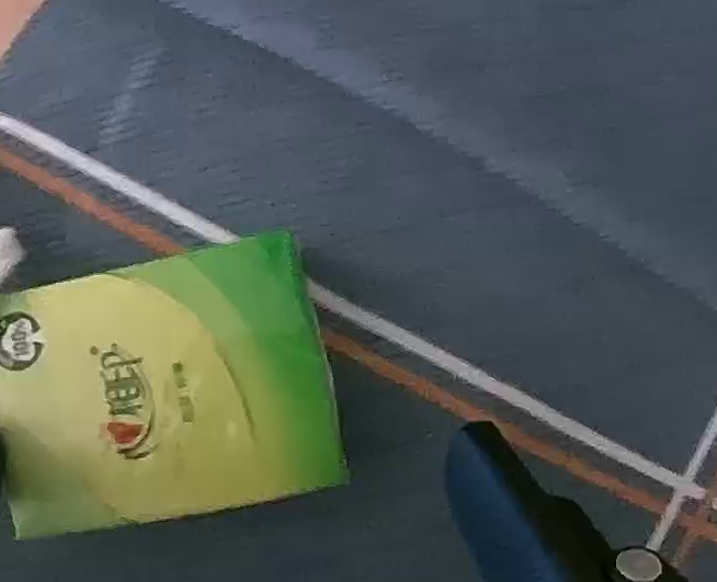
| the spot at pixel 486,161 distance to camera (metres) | 0.149 |
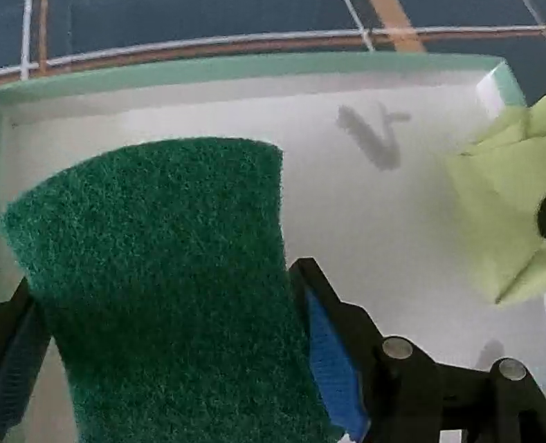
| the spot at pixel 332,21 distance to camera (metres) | 0.246 |
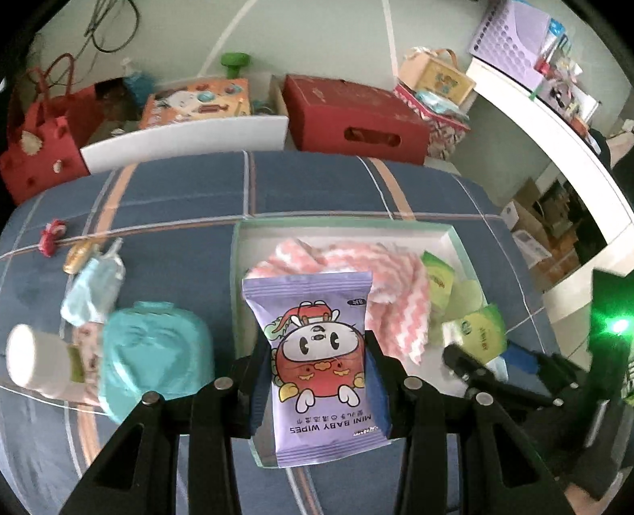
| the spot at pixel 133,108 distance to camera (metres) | 0.433 |
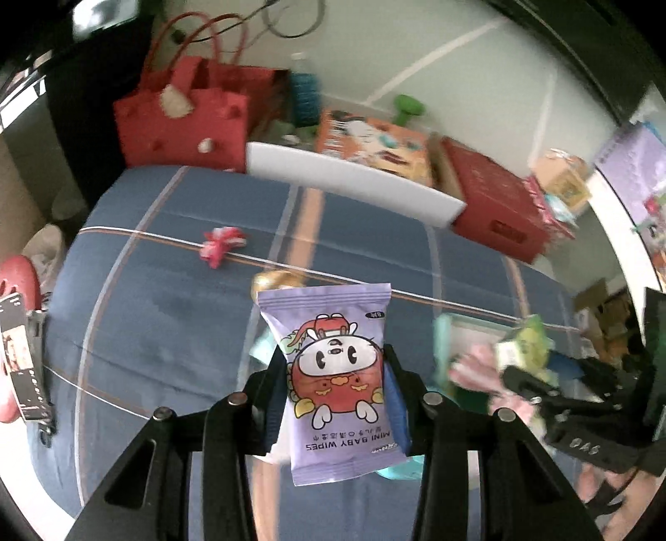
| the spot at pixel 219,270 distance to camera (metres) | 0.290 |
